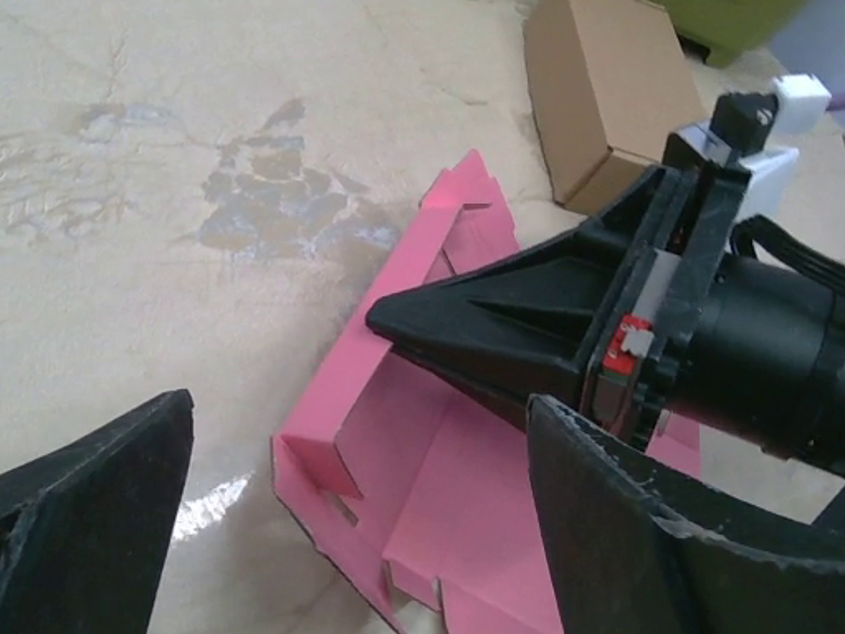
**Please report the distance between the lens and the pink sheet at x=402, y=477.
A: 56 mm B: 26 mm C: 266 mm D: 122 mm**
C

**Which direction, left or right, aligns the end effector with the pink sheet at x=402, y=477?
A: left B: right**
B

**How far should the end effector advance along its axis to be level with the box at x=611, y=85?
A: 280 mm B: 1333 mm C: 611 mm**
A

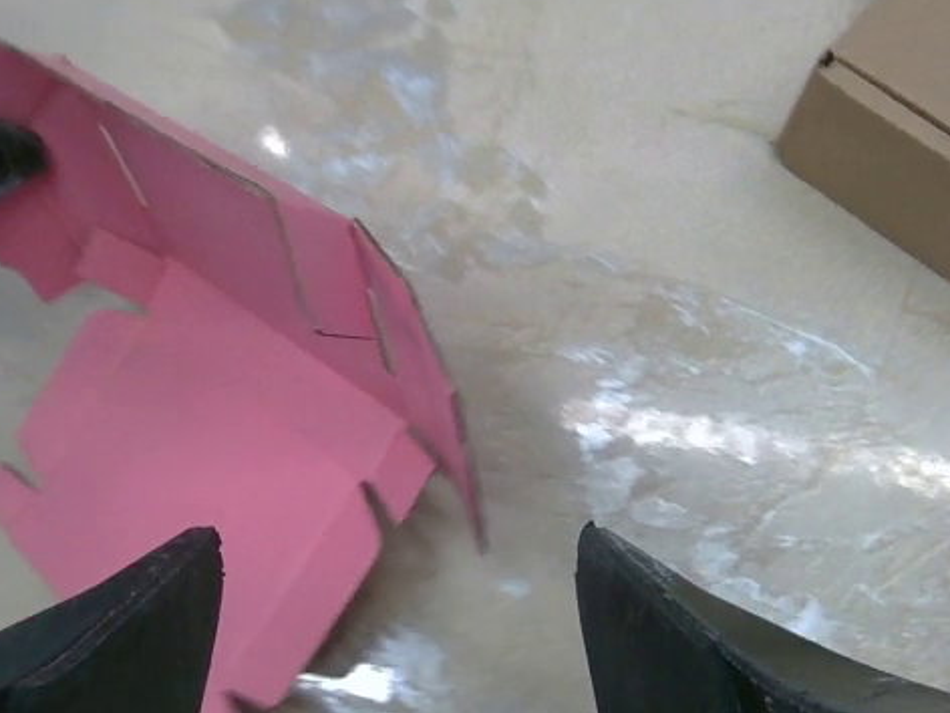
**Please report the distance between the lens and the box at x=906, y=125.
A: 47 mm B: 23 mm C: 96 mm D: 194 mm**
D

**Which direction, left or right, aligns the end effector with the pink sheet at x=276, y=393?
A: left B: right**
A

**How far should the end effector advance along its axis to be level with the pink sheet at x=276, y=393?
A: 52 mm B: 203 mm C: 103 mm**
C

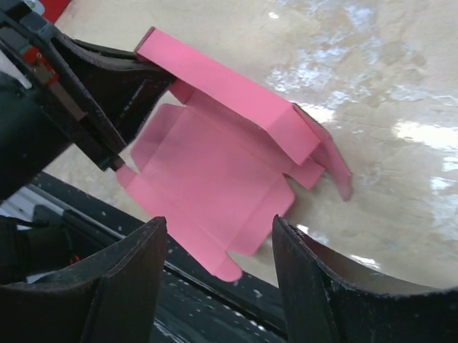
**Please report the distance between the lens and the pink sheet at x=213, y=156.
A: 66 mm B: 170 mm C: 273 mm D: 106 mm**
C

